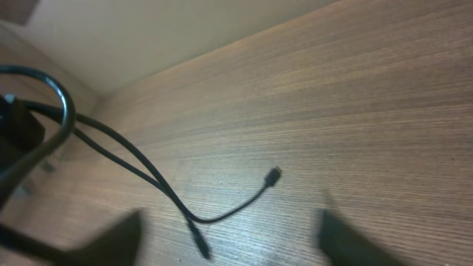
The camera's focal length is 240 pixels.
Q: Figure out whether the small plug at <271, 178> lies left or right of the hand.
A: Right, judging by the image.
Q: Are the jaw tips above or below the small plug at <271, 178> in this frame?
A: The jaw tips appear below the small plug at <271, 178> in the frame.
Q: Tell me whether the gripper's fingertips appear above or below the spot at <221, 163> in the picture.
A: In the picture, the gripper's fingertips are below the spot at <221, 163>.
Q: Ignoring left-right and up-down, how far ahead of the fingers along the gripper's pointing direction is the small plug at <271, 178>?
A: It's 15.4 cm.
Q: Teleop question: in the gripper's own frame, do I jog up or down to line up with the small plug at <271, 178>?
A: Go down.
